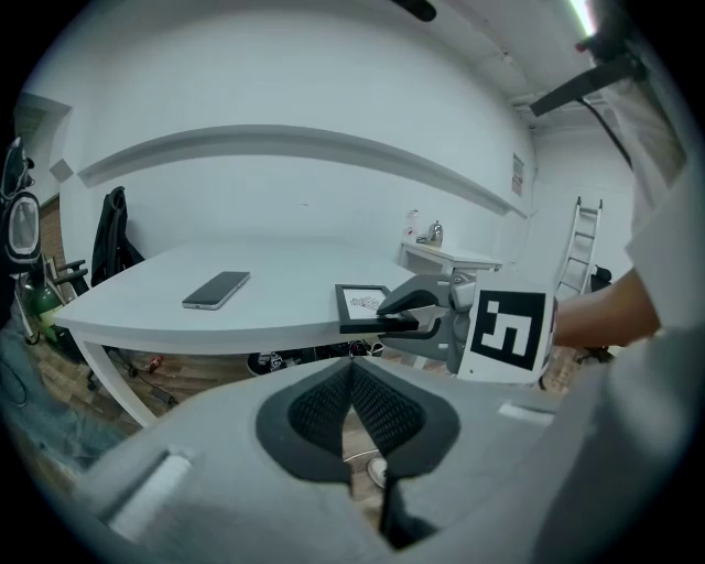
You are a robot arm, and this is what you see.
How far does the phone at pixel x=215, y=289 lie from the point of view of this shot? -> roughly 27.2 cm
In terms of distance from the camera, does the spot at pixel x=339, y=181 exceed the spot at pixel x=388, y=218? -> no
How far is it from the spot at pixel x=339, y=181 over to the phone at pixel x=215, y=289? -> roughly 117.6 cm
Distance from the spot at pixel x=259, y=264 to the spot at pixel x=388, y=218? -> roughly 118.2 cm
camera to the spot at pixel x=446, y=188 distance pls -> roughly 140.1 cm
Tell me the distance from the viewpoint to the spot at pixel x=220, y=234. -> roughly 102.7 cm
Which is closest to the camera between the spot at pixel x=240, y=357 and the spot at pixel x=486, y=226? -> the spot at pixel x=240, y=357
